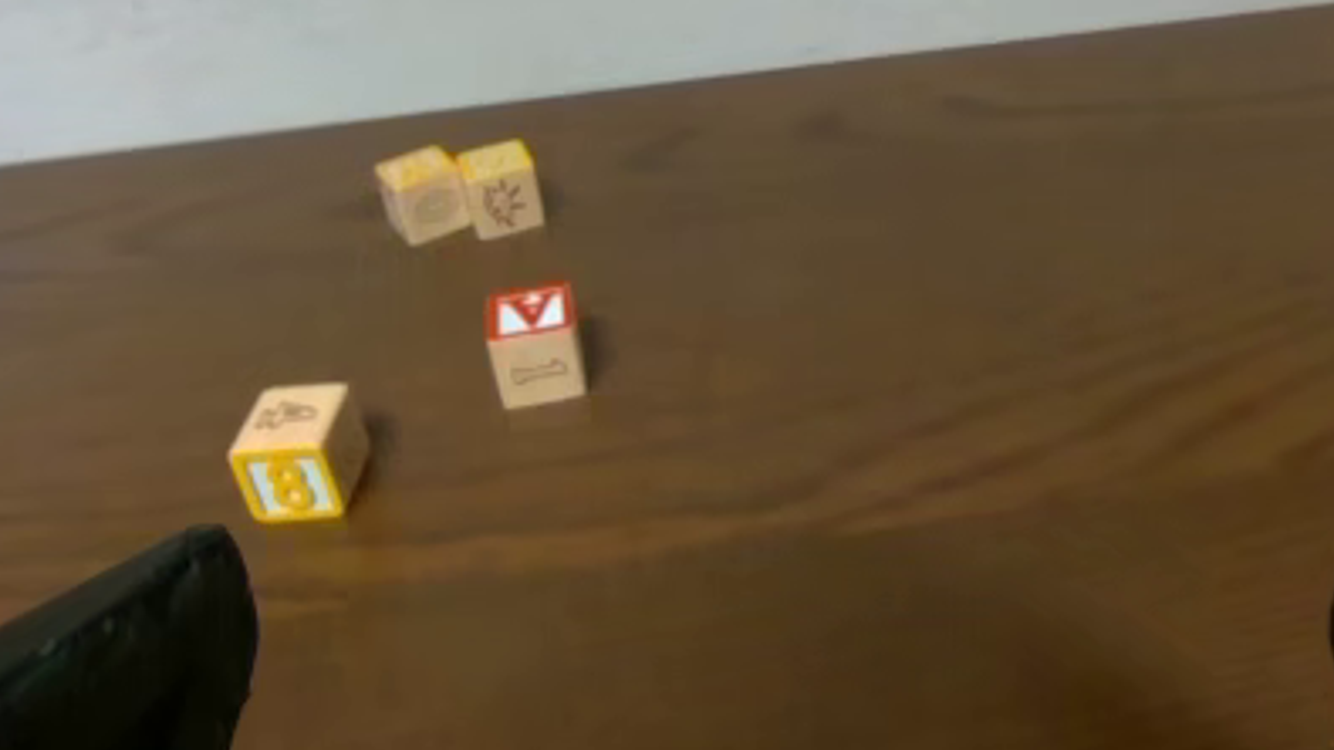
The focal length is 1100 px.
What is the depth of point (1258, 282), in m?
0.417
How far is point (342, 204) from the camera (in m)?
0.527
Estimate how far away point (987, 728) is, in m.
0.267
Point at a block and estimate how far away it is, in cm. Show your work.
Pixel: (295, 454)
Endpoints: (231, 454), (366, 454)
Size in pixels = 366 - 231 = 135 px
Actual size: about 4.1 cm
Depth = focal length * actual size / size in pixels = 1100 * 4.1 / 135 = 33.4 cm
